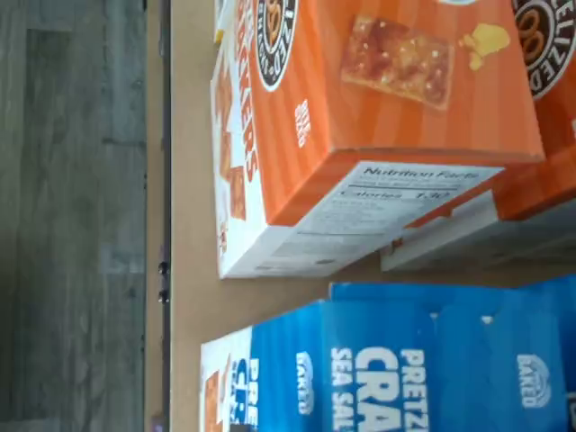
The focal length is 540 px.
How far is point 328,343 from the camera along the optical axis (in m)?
0.132

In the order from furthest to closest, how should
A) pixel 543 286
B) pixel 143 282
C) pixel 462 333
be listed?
pixel 143 282 > pixel 543 286 > pixel 462 333

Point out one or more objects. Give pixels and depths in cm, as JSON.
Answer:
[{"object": "orange box", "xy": [379, 118], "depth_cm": 15.5}]

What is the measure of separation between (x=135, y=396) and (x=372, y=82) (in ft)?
3.110

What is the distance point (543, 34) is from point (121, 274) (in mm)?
934

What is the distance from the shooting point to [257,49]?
0.745 ft

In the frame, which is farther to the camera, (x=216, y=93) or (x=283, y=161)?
(x=216, y=93)

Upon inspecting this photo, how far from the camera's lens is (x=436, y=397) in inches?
5.17

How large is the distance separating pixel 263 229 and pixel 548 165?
12.2 cm

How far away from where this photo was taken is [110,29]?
117.6cm

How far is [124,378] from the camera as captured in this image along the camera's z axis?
3.235 feet

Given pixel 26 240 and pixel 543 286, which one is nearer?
pixel 543 286

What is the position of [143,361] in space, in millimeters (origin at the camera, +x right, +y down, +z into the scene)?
(-280, 249, 1003)

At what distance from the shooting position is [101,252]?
3.400ft

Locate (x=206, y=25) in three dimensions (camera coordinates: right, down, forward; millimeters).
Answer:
(-64, -145, 394)

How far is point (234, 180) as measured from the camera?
0.282 m

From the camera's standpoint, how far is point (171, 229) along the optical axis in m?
0.350

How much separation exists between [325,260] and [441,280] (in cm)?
12.2
